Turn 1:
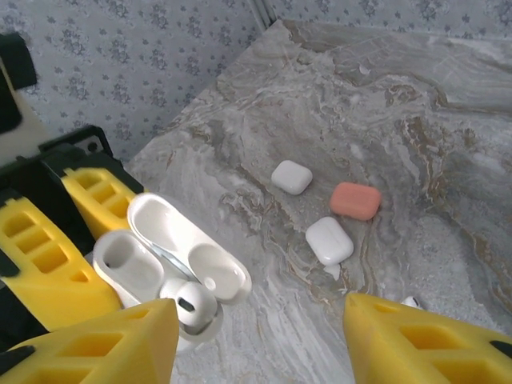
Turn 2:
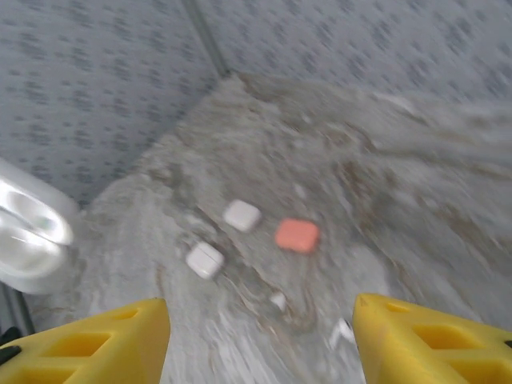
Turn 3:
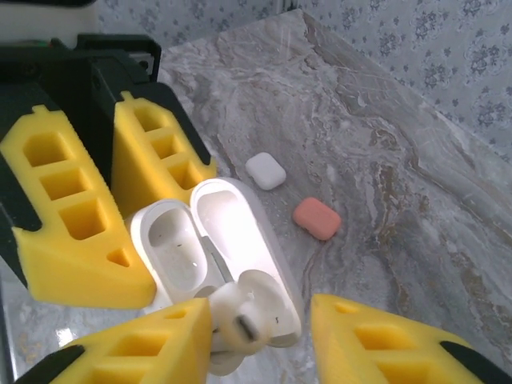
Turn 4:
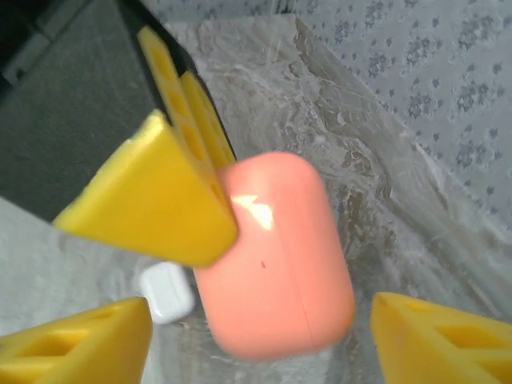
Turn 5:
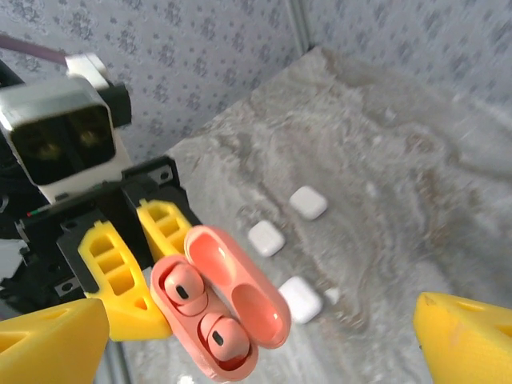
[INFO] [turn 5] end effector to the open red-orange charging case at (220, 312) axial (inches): 1.1
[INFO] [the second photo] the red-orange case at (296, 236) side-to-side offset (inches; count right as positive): +2.1
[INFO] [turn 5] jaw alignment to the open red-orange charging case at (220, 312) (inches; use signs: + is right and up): -0.6, -1.2
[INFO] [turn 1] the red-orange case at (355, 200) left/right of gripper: right
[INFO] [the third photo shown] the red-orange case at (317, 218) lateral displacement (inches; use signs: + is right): +3.1
